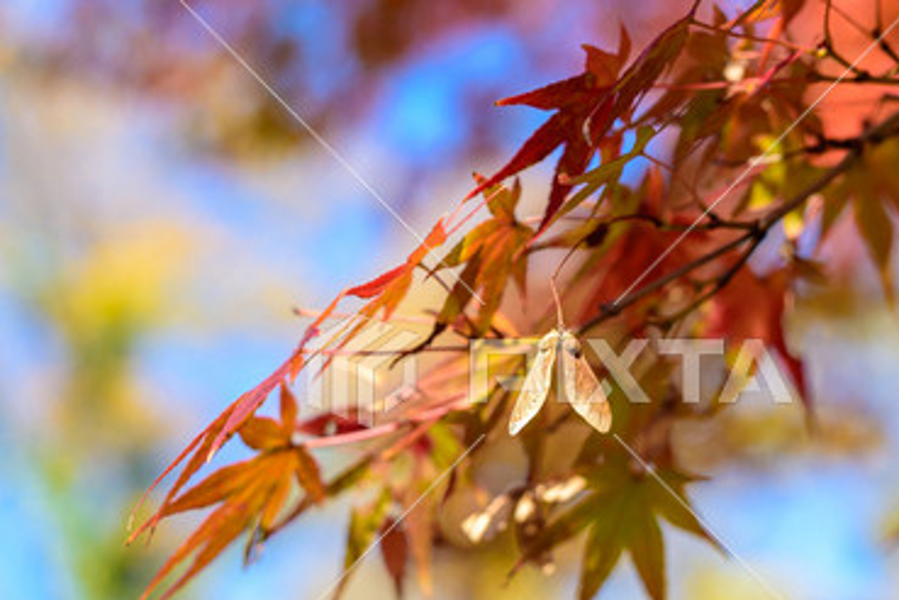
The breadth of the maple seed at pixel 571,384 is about 0.016 m.
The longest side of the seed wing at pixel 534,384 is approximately 0.017 m.
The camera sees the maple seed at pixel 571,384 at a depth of 0.229 m.
